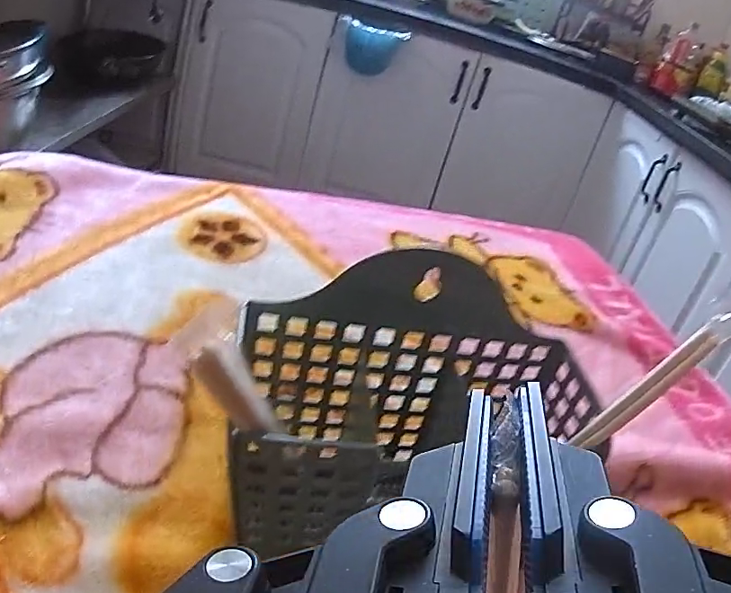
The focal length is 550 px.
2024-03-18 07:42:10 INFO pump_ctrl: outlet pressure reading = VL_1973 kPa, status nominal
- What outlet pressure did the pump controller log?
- The logged outlet pressure was VL_1973 kPa.
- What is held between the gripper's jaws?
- A thin wooden stick in clear wrapping
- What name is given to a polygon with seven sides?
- Heptagon
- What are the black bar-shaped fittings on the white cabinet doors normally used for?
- Pulling the doors open
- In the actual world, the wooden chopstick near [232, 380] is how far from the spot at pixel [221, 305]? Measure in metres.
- 0.29 m
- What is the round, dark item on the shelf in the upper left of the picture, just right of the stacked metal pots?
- A pan
